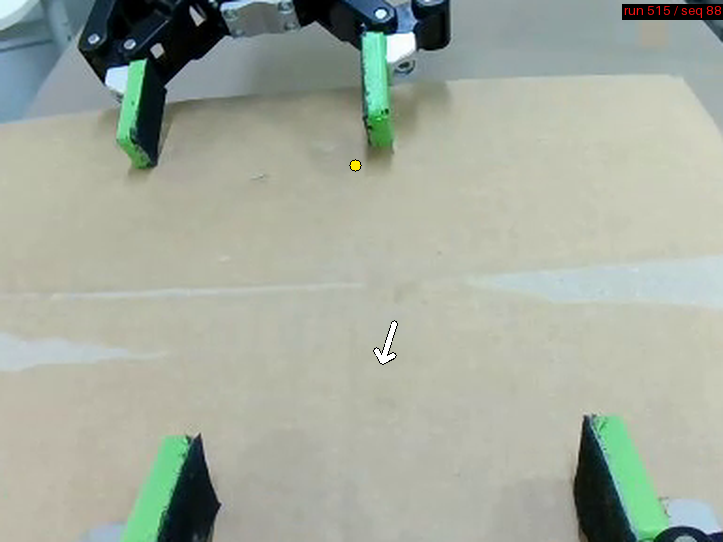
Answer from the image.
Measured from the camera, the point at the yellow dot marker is 10 inches away.
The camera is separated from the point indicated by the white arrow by 7 inches.
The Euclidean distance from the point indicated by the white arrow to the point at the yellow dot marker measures 4 inches.
